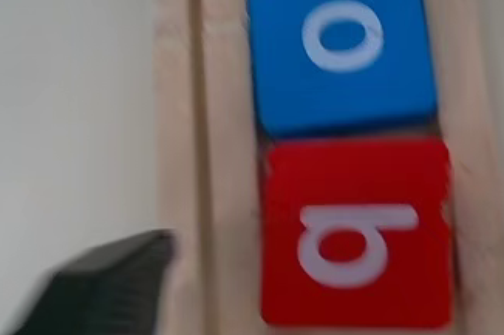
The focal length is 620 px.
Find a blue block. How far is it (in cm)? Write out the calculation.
Position in the image: (337, 28)
Edge pixels: (253, 58), (426, 36)
Apparent span = sqrt((426 - 253)^2 + (58 - 36)^2) = 174 px
True span: about 3.2 cm
Depth = focal length * true span / apparent span = 620 * 3.2 / 174 = 11.4 cm
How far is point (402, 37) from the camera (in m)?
0.111
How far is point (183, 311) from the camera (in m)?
0.110
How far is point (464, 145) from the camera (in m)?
0.108
